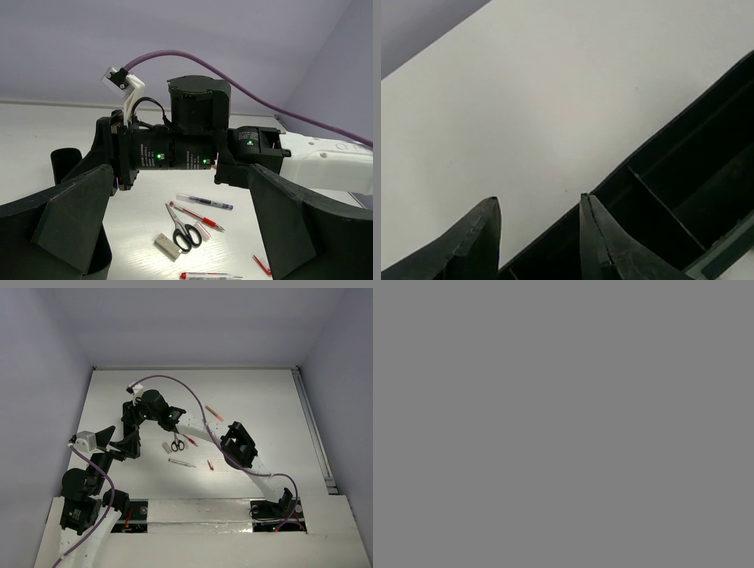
Q1. From where the camera sits, does the spot at (x=474, y=279) lie nearer than the spot at (x=453, y=63)? Return a boolean.
A1. true

Q2. How far from the spot at (x=640, y=78) is the spot at (x=660, y=4)?
A2. 6.2 cm

Q3. Is the gap between the camera and the spot at (x=485, y=238) smaller than 24 cm? Return a boolean.
A3. true

Q4. Is the spot at (x=640, y=78) nearer to the camera than the spot at (x=640, y=148), or the other way round?
A4. the spot at (x=640, y=148)

Q5. Estimate depth: the spot at (x=660, y=4).
A5. 34.1 cm

Q6. Range to the spot at (x=632, y=272)?
A6. 8.5 cm

